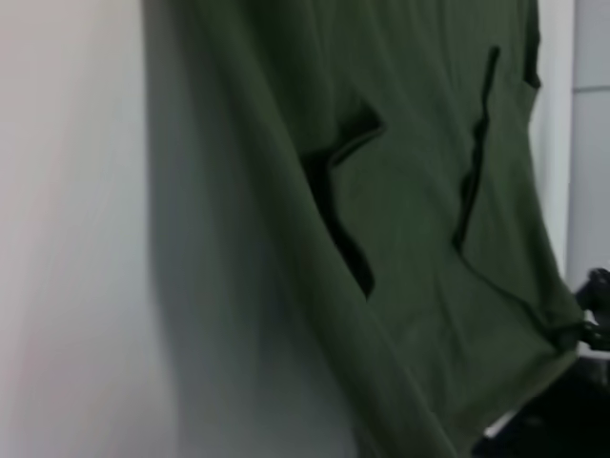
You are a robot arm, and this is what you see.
How far is the spot at pixel 589,257 to the spot at pixel 594,124 in centimeters? Return JSON.
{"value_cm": 19.4}
Which is the more faraway one, the spot at pixel 514,101 or the spot at pixel 589,257? Return JSON.
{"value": "spot at pixel 589,257"}
Depth estimate for the spot at pixel 545,87, please. Report lengths in centimeters. Return JSON.
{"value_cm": 69.3}
How far is the spot at pixel 594,90 located from the spot at pixel 508,139 in centimeters? Return JSON.
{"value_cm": 42.3}
What is the depth value of the spot at pixel 547,48 in centimeters? Return JSON.
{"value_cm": 69.9}
Compute the depth of the spot at pixel 508,139 in camera coordinates. Report lengths in centimeters. Return JSON.
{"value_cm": 52.9}
